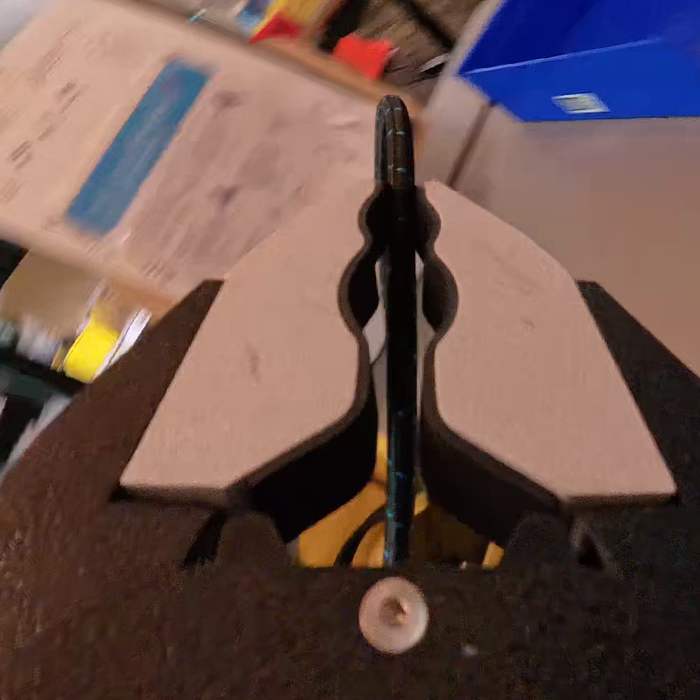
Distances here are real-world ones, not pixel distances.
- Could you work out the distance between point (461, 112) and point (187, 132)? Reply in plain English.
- Point (461, 112) and point (187, 132) sit about 396 mm from each other.
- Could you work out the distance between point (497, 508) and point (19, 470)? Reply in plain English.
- Point (497, 508) and point (19, 470) sit about 57 mm from each other.
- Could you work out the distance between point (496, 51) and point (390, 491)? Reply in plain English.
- Point (496, 51) and point (390, 491) sit about 606 mm from each other.
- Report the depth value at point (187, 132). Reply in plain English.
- Point (187, 132) lies at roughly 564 mm from the camera.
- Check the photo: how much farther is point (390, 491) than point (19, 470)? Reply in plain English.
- How much farther point (390, 491) is than point (19, 470) from the camera: 63 mm.
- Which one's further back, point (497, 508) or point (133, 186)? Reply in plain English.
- Of point (497, 508) and point (133, 186), the one with the larger depth is point (133, 186).
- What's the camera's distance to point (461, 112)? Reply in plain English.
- Point (461, 112) is at a depth of 744 mm.
